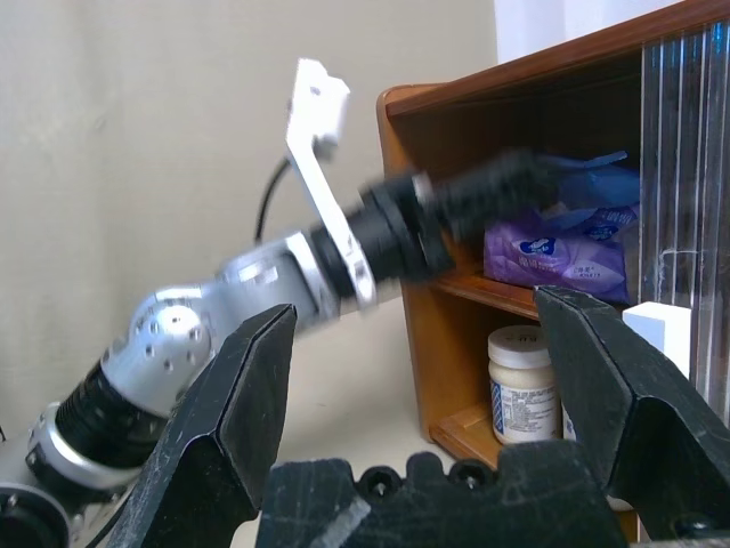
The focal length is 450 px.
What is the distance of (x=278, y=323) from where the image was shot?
99mm

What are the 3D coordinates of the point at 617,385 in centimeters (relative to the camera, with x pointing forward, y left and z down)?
(7.0, -4.1, 1.7)

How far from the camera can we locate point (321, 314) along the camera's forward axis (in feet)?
0.78

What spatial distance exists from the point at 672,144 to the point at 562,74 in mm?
83

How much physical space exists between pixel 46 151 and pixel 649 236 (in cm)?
68.4

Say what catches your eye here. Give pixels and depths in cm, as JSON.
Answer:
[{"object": "purple box", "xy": [560, 257], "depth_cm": 28.4}]

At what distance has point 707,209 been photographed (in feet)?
0.59

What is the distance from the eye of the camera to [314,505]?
2.37 inches

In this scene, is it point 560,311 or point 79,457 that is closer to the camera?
point 560,311

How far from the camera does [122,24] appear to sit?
1.948ft

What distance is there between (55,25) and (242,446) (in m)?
0.70

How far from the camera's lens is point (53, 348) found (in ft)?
2.07

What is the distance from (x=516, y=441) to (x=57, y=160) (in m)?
0.65

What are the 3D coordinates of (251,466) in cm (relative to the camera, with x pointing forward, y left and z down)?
(7.6, 1.8, 3.2)

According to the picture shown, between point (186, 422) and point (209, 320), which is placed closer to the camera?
point (186, 422)

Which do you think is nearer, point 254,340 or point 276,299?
point 254,340

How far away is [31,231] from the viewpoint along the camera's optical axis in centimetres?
59.5

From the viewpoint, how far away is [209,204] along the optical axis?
0.68m
